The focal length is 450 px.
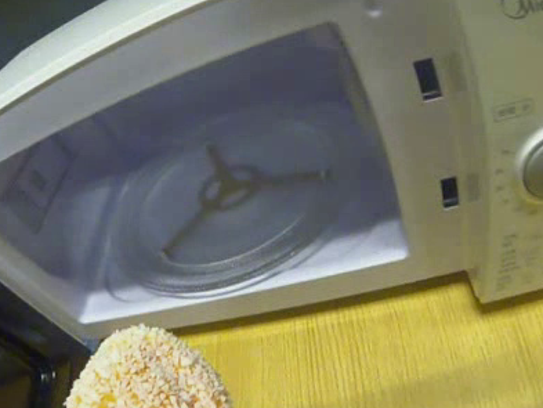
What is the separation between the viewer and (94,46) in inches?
7.26

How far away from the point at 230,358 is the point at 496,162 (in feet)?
0.756

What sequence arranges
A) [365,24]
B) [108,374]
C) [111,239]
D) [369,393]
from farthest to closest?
[111,239], [369,393], [365,24], [108,374]

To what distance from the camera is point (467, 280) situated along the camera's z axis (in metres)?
0.291

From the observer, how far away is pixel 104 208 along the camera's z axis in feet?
1.373

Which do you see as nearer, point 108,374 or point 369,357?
point 108,374

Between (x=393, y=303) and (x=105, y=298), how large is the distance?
222mm

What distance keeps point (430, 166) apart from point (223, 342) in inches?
8.00

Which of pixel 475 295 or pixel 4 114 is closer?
pixel 4 114

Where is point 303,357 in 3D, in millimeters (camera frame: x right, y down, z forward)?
(26, 116, 285)

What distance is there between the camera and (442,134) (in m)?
0.211

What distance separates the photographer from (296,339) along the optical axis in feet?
0.977

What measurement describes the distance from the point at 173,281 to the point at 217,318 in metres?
0.047

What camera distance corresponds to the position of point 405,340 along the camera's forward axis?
0.272m

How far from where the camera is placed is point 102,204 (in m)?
0.422

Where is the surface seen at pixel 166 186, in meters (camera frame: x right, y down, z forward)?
(-0.101, -0.021, 0.423)

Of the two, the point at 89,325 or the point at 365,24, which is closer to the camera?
the point at 365,24

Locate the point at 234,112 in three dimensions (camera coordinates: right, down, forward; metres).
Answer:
(-0.036, -0.113, 0.474)

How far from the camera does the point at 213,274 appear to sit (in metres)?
0.311

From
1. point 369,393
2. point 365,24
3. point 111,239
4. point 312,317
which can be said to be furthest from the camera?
point 111,239

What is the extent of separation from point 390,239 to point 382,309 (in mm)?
55

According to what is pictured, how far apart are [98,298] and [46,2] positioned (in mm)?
421

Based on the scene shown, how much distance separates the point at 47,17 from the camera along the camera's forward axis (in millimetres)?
462
